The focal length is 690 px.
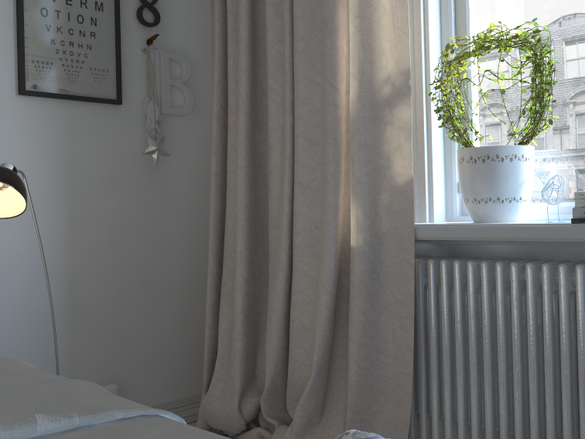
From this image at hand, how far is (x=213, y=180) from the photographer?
2400 millimetres

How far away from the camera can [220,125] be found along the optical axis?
241cm

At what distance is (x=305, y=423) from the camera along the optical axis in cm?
207

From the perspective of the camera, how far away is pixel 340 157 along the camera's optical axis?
2.01m

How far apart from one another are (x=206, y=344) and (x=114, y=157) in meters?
0.75

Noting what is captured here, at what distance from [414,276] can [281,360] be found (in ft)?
1.79

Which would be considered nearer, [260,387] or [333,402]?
[333,402]

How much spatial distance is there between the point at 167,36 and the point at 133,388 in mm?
1325

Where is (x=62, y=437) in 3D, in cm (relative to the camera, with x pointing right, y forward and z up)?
(-27, 82, -26)

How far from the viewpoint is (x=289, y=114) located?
7.11 ft

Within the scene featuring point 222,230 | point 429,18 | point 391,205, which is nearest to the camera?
point 391,205

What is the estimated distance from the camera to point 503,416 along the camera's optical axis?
1.79m

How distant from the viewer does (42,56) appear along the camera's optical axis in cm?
230

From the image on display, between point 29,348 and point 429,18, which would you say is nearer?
point 429,18

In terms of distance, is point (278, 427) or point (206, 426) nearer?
point (278, 427)

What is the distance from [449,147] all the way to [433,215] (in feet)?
0.74

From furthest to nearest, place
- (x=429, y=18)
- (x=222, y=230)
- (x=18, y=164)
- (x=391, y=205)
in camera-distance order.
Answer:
(x=222, y=230)
(x=18, y=164)
(x=429, y=18)
(x=391, y=205)

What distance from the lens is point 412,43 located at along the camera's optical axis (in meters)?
2.12

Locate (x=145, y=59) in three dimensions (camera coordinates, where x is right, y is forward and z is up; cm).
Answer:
(-54, 256, 59)

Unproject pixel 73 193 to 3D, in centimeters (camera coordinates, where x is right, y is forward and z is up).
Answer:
(-75, 238, 9)

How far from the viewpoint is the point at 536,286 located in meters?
1.73

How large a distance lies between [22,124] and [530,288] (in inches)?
65.0

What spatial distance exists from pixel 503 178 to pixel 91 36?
1.50 m
